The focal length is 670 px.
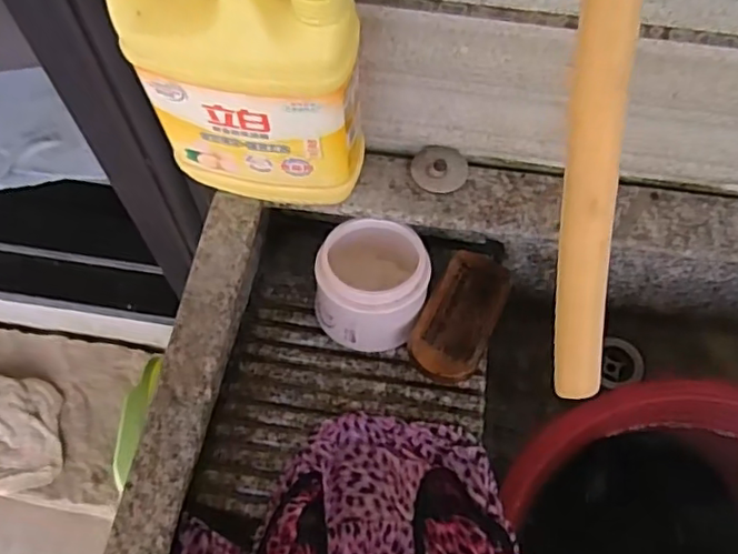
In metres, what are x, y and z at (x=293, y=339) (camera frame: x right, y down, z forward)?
(-0.067, 0.055, 0.594)

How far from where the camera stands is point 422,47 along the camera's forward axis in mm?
461

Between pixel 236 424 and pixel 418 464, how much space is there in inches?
5.92

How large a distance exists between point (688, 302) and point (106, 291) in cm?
86.0

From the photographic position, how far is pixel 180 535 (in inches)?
19.00

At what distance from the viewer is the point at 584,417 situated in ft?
1.814

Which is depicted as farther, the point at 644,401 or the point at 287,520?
the point at 644,401

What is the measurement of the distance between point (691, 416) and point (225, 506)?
0.401 metres

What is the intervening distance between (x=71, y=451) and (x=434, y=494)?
0.804 m

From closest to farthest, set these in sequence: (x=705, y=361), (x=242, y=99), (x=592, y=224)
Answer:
(x=592, y=224) < (x=242, y=99) < (x=705, y=361)

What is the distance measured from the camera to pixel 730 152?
506mm

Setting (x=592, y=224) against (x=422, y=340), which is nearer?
(x=592, y=224)

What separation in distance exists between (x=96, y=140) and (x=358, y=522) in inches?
17.05

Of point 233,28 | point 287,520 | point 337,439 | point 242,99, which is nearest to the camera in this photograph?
point 233,28

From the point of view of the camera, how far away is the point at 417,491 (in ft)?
1.655

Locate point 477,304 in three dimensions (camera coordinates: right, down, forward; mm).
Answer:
(95, 24, 583)

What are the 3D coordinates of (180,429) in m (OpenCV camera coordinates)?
(-0.130, 0.105, 0.460)

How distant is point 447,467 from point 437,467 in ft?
0.044

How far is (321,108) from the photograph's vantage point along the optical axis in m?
0.428

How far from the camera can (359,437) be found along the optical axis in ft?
1.746

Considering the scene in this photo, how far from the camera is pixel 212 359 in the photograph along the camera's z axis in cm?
48.7

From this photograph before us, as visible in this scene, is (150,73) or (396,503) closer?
(150,73)

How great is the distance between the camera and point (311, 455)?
510 millimetres
